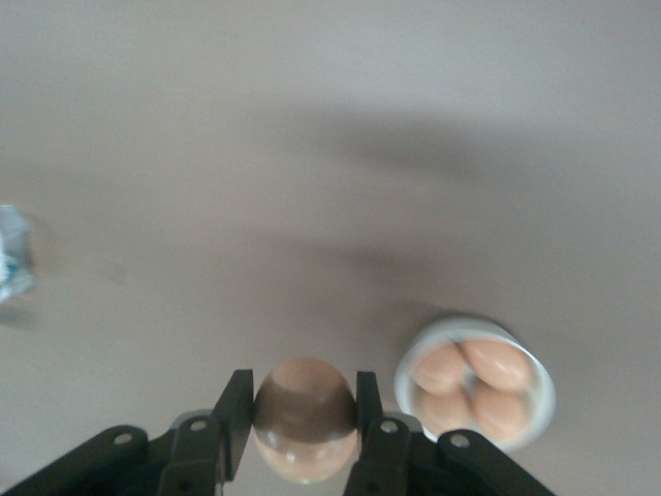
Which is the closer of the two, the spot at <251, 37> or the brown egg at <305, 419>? the brown egg at <305, 419>
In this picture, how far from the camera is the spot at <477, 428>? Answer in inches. 13.3 in
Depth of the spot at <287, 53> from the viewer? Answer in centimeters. 30.6 cm
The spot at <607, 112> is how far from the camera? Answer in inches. 11.0 in
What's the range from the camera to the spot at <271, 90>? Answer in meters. 0.318 m
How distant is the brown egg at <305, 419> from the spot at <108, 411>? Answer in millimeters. 456 mm
